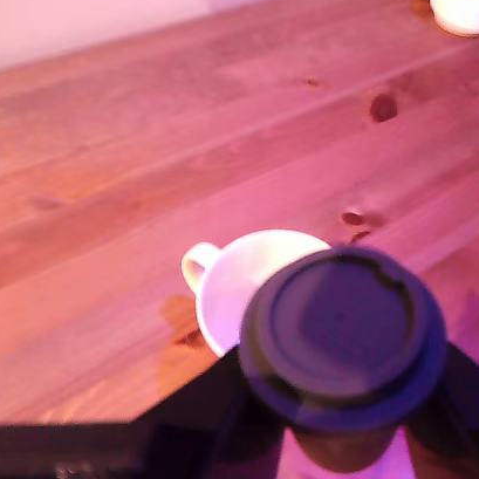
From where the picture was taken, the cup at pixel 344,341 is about 82 millimetres away.
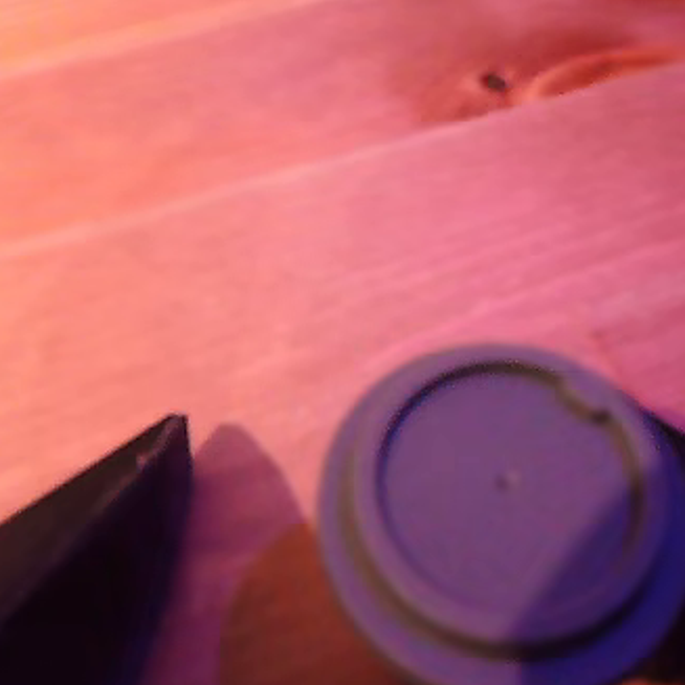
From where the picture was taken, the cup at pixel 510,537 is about 86 millimetres away.
